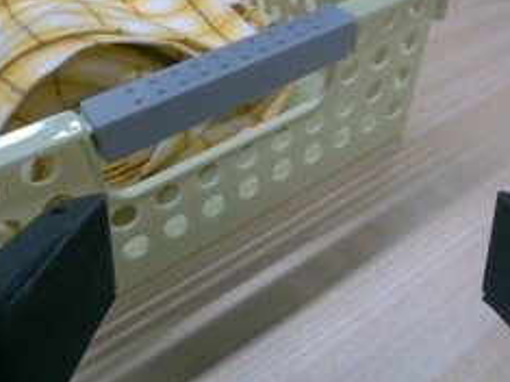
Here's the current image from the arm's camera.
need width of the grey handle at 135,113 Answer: Approximately 0.015 m
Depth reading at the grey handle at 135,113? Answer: Approximately 0.108 m
